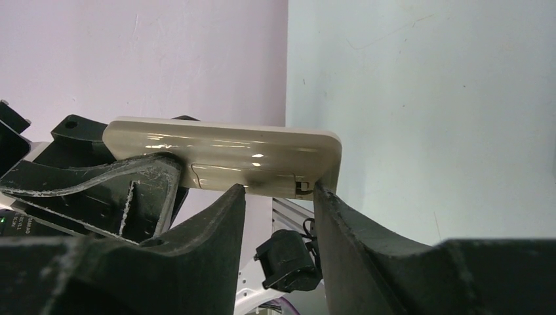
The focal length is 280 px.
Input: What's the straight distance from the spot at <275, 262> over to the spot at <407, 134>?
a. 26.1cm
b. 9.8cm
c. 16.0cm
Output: a. 26.1cm
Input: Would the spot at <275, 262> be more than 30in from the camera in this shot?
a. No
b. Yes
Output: a. No
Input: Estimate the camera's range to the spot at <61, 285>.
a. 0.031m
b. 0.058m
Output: a. 0.031m
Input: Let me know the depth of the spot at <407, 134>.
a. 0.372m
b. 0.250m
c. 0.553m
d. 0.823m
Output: a. 0.372m
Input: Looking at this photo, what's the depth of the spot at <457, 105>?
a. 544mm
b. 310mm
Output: b. 310mm
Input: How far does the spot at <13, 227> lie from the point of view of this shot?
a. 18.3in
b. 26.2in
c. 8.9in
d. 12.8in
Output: c. 8.9in
